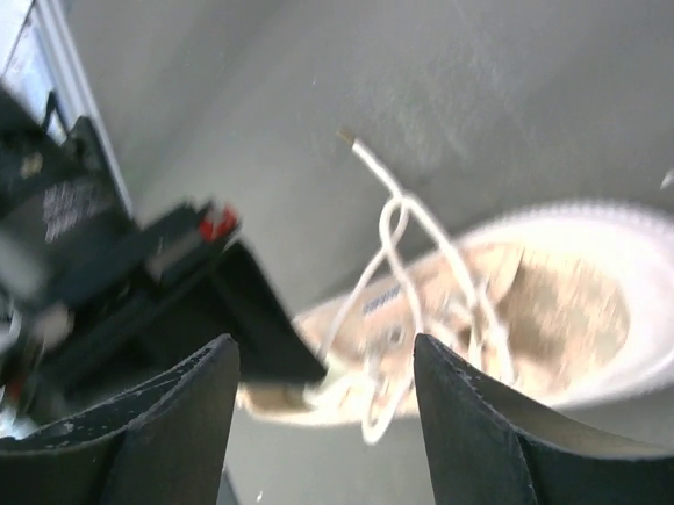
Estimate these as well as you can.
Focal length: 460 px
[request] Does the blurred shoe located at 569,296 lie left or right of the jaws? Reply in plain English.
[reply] Relative to the end effector, the blurred shoe located at 569,296 falls on the right.
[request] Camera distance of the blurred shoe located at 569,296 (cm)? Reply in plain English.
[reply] The blurred shoe located at 569,296 appears at a camera distance of 20.4 centimetres.
